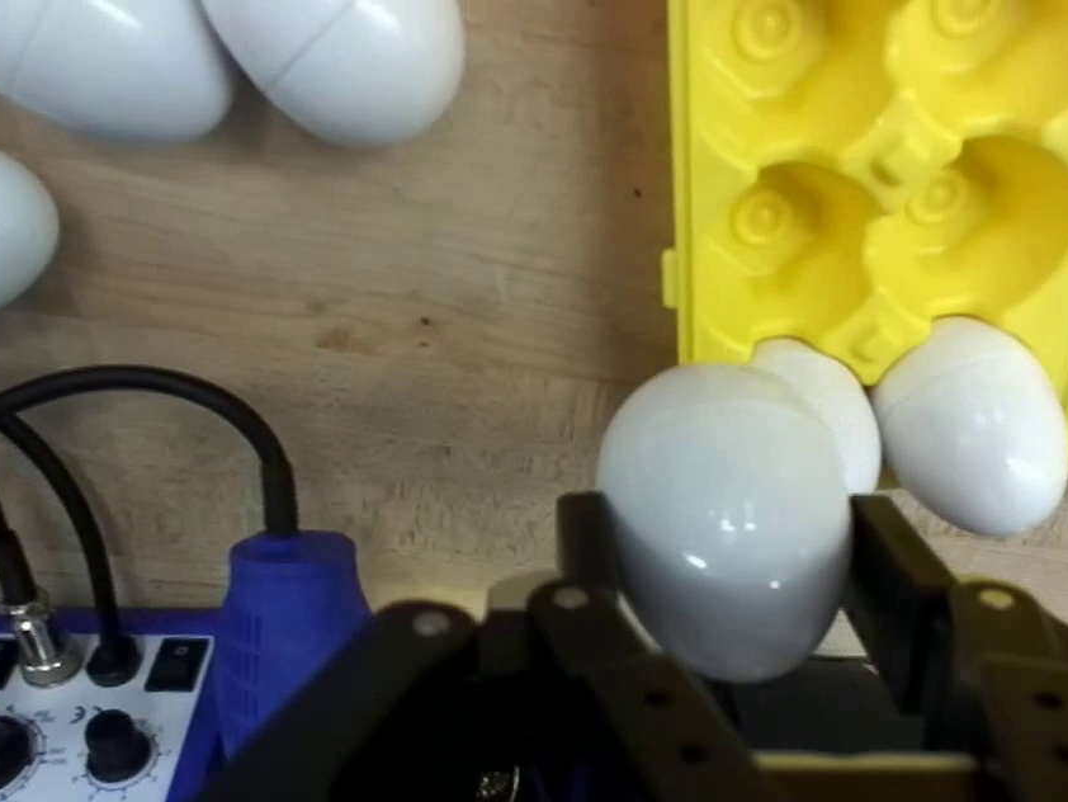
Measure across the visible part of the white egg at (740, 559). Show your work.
Real span ≈ 5.4 cm
Edge pixels: (690, 366), (772, 678)
Span in the image = √((772 - 690)² + (678 - 366)²) = 323 px
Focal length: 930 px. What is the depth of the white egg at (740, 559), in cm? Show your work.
Depth = focal length × real span / span in the image = 930 × 5.4 / 323 = 15.5 cm
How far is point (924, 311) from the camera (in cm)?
23.9
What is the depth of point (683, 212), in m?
0.211
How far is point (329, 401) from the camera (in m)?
0.278
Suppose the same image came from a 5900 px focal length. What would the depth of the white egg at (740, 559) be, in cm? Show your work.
Depth = focal length × real span / span in the image = 5900 × 5.4 / 323 = 98.6 cm
